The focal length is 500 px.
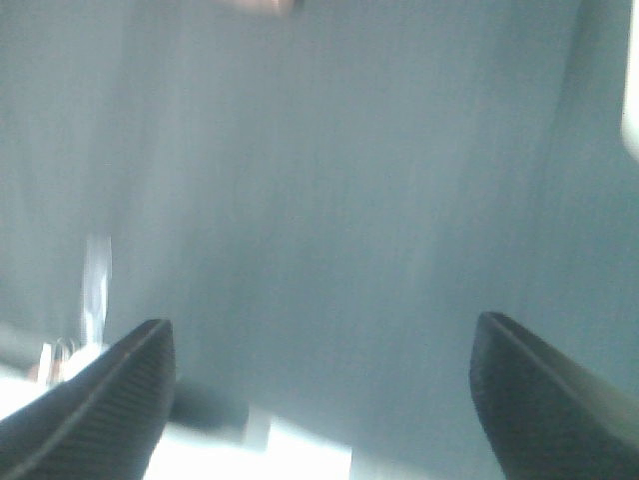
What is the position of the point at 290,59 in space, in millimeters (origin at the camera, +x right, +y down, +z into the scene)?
(-23, -127, 389)

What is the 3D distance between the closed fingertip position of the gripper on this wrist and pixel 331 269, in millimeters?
261

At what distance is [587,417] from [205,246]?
350 mm

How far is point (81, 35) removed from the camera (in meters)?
0.422

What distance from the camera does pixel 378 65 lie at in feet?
1.237

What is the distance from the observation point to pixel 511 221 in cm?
35.7

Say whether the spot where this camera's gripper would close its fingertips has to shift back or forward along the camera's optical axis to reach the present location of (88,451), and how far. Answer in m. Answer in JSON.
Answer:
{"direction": "back", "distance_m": 0.042}

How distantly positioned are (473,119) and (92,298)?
334 mm

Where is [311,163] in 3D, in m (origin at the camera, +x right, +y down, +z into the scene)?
(-0.007, -0.046, 0.385)

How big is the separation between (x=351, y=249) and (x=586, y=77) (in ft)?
0.666

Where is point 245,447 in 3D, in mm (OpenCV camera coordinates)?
(-58, 174, 391)

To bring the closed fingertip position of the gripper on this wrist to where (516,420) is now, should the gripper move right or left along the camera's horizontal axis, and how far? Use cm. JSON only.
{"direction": "right", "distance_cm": 3.8}

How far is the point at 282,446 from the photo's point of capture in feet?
1.265

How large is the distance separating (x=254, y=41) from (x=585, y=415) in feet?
1.224

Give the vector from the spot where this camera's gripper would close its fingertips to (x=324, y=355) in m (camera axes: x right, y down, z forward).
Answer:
(0.004, 0.070, 0.261)

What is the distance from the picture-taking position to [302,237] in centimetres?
38.5

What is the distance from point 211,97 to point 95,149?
0.356ft

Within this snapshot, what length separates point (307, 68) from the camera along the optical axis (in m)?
0.386

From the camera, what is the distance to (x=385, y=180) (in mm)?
374

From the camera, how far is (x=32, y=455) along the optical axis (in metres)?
0.066

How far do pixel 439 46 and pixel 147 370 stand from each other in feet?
1.099

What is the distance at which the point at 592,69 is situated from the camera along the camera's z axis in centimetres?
34.9
